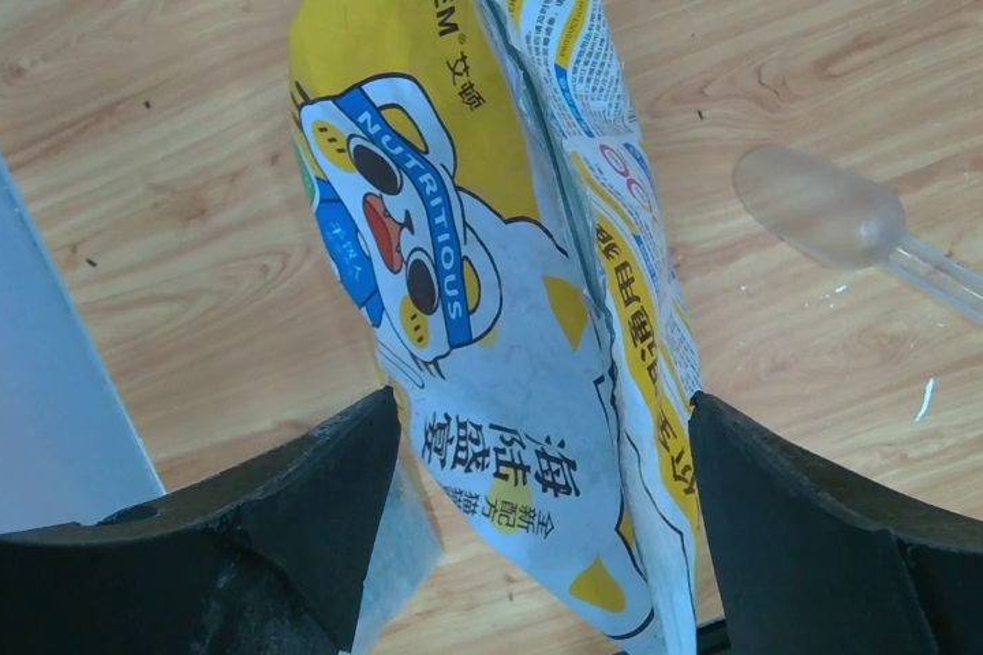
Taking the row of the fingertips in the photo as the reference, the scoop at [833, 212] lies above it.
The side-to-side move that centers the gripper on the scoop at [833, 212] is 0.197 m right.
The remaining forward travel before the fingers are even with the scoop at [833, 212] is 0.240 m.
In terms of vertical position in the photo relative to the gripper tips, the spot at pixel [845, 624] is further down.
